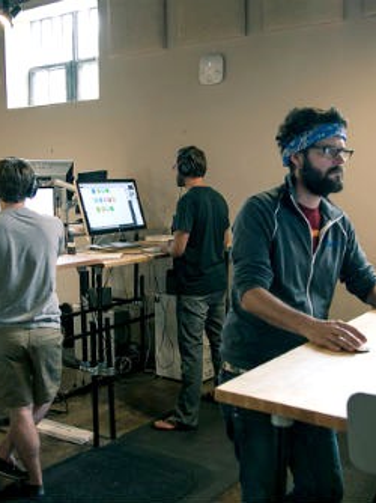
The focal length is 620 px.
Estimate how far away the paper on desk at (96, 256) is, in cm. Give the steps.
Edge pixels: (75, 254), (121, 256)
Physical span ≈ 27.9 cm
Apparent span = √((121 - 75)² + (256 - 254)²) = 46 px
Depth = focal length · physical span / apparent span = 620 · 27.9 / 46 = 376.0 cm
